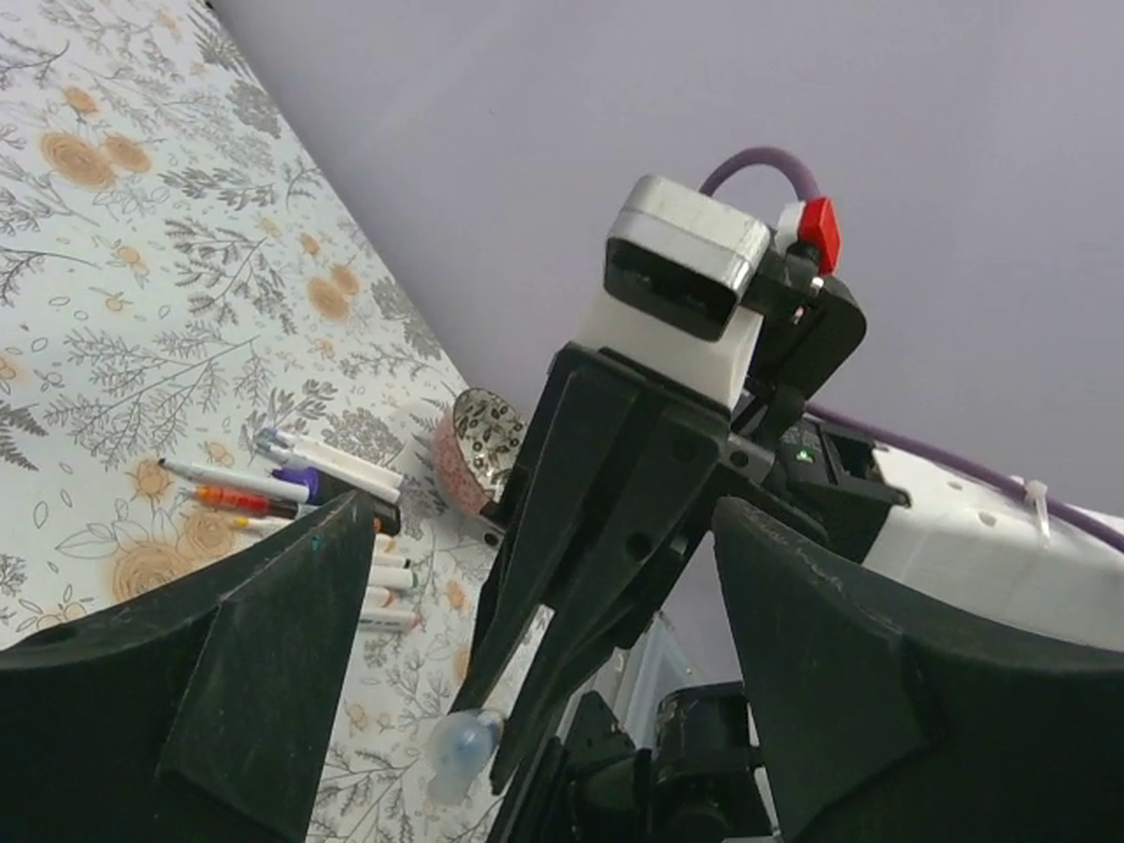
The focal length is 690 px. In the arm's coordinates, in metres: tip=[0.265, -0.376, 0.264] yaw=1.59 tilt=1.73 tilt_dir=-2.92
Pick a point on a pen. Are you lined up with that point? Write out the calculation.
Pen: at (271, 487)
Going straight down, the gripper lands at: (4, 831)
Gap right in the picture ≈ 0.022 m
Gap up in the picture ≈ 0.186 m
Picture right, in the arm's axes = (cos(yaw), sin(yaw)) = (cos(1.59), sin(1.59)) = (-0.019, 1.000)
Picture up, in the arm's axes = (-sin(yaw), cos(yaw)) = (-1.000, -0.019)
Move = gap right * picture right + gap up * picture up = 0.022 * (-0.019, 1.000) + 0.186 * (-1.000, -0.019) = (-0.186, 0.018) m
New position = tip + move = (0.265, -0.376) + (-0.186, 0.018) = (0.079, -0.358) m
Length of the move = sqrt((-0.186)^2 + 0.018^2) = 0.187 m
Lined up (within 0.02 m)? 0.187 >= 0.02, so no
